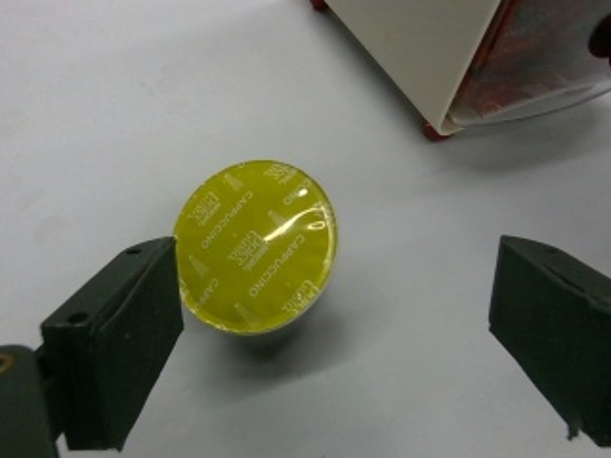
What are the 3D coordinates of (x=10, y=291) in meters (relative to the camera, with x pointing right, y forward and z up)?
(-0.104, 0.145, -0.022)

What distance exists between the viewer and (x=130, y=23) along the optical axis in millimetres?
235

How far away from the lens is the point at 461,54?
150 mm

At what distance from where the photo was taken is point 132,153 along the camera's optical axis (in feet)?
0.600

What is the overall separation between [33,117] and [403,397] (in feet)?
0.651

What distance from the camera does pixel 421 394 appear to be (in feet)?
0.448

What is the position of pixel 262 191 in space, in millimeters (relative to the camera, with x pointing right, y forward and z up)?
(-13, 126, 11)

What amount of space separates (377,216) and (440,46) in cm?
7.0

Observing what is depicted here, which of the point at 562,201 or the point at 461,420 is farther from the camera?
the point at 562,201

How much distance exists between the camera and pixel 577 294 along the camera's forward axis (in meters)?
0.069

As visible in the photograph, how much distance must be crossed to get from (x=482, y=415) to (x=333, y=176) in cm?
10.8

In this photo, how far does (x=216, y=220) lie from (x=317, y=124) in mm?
94

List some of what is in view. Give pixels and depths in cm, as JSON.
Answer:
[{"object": "capsule dispenser", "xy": [434, 48], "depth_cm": 16.2}, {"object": "yellow-lidded capsule", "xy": [256, 247], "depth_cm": 12.1}, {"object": "white mat", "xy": [23, 115], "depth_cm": 19.0}]

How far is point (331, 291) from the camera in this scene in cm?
15.4

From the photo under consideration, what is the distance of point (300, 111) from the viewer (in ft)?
0.675

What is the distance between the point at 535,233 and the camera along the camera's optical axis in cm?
17.6

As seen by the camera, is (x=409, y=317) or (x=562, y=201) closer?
(x=409, y=317)
